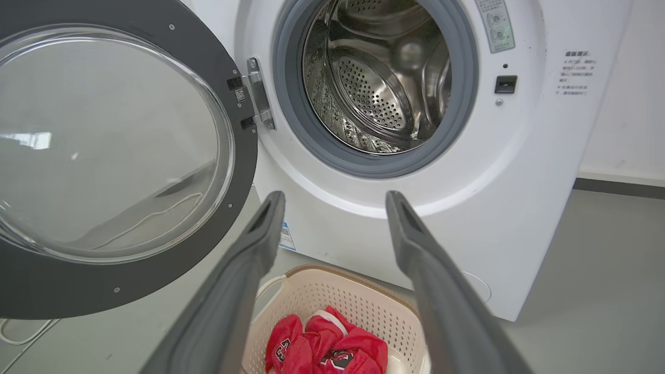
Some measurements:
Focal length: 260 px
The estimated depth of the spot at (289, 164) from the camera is 58.6 cm.
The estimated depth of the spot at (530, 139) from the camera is 32.3 cm.
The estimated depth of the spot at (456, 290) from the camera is 6.8 cm.
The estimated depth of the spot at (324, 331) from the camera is 50.4 cm.
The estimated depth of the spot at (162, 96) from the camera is 40.5 cm.
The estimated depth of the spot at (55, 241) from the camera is 30.7 cm.
